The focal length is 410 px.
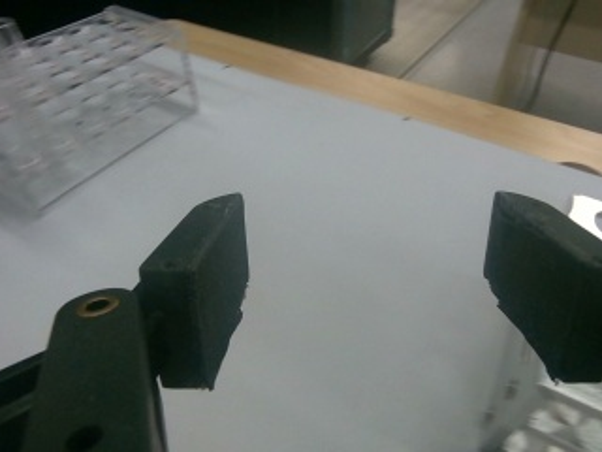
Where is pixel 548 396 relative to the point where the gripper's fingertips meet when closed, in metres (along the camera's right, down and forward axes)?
(0.059, 0.047, 0.011)

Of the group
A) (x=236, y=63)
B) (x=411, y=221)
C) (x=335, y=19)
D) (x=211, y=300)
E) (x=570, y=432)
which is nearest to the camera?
(x=211, y=300)

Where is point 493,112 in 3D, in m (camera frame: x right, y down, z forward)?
(0.194, -0.115, 0.395)

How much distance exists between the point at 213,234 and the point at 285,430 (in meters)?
0.137

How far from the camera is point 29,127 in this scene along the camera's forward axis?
10.58 inches

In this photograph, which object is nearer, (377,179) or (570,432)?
(570,432)

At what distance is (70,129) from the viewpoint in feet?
0.977

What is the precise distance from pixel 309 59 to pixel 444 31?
2021 millimetres

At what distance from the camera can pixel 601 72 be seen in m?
1.777

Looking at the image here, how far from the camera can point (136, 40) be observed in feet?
1.029

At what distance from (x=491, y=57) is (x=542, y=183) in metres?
1.974

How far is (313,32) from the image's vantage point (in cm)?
141.6

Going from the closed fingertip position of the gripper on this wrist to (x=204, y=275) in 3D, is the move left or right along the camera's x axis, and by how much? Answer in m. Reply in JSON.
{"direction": "left", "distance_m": 0.037}

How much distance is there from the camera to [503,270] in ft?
0.289

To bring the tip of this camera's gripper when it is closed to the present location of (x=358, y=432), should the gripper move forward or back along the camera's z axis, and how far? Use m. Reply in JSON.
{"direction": "forward", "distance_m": 0.072}

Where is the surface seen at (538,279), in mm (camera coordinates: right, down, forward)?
(47, 11, 77)

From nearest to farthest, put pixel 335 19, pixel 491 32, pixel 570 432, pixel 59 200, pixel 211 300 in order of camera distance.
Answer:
pixel 211 300, pixel 570 432, pixel 59 200, pixel 335 19, pixel 491 32

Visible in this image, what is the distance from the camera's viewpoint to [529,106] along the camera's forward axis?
1545 mm

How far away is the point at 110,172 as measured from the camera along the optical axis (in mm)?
317

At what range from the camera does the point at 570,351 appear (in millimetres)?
71

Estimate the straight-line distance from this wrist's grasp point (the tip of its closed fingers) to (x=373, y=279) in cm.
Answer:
13.3

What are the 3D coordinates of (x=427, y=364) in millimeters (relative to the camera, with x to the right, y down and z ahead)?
(65, 70, 202)

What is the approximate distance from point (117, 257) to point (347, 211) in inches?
5.80

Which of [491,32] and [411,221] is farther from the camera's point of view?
[491,32]

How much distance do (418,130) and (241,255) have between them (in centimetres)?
28.2

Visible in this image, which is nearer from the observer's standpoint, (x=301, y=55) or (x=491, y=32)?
(x=301, y=55)

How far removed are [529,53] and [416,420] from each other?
155.5 centimetres
